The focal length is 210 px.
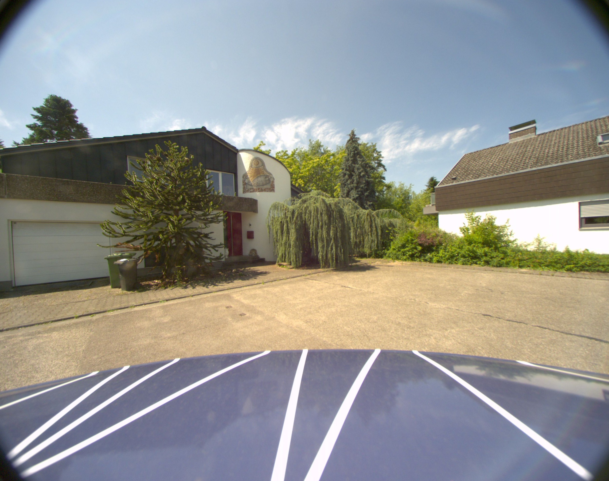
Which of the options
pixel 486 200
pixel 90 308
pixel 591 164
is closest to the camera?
pixel 90 308

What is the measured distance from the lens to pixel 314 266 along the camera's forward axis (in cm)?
1009

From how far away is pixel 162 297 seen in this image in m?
6.18

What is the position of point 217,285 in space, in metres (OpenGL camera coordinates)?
(-3.08, -1.48, -7.45)

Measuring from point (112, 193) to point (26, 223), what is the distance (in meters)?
2.38

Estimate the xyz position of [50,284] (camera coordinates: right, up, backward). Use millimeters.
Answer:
(-8593, -1384, -7196)

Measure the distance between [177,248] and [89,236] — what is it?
302 centimetres

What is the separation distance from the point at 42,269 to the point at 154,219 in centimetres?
353

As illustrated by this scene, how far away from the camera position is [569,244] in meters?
9.06

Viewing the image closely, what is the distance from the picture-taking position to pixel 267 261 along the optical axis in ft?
40.6

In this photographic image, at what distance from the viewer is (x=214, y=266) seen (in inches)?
410

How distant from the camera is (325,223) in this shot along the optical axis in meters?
8.88

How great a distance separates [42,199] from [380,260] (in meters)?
13.6

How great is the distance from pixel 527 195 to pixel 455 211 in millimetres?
2919

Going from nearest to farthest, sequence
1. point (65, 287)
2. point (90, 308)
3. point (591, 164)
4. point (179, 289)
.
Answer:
1. point (90, 308)
2. point (179, 289)
3. point (65, 287)
4. point (591, 164)

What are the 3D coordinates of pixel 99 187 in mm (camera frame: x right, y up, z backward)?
(-7483, 2005, -7775)

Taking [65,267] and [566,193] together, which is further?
[566,193]

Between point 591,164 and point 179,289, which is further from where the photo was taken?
point 591,164

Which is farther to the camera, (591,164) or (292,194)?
(292,194)

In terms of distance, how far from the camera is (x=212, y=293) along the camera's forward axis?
21.1 ft

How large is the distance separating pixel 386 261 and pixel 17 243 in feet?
45.7

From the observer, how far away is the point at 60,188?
718cm

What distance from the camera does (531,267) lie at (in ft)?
24.8
